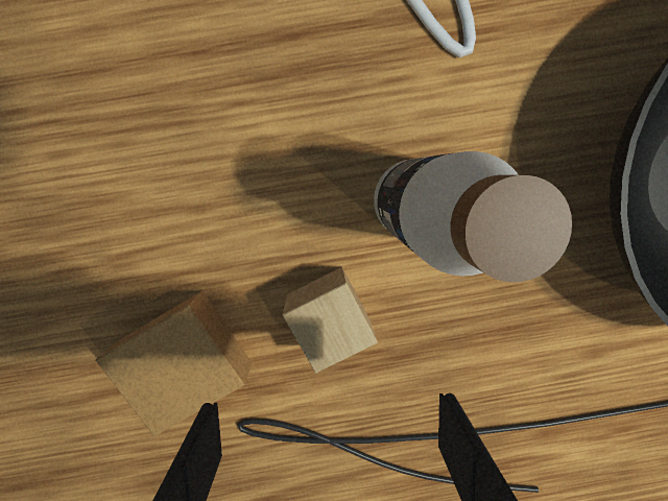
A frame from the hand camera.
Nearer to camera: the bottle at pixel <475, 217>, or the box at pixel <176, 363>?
the bottle
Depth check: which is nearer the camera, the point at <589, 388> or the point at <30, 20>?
the point at <30, 20>
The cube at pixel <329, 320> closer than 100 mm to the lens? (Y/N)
N
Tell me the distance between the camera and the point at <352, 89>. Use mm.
~225 mm
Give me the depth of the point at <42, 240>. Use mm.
~234 mm
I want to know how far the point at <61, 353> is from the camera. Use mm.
~248 mm
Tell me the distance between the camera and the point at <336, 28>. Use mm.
~219 mm
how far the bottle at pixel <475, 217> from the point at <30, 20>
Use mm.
~249 mm
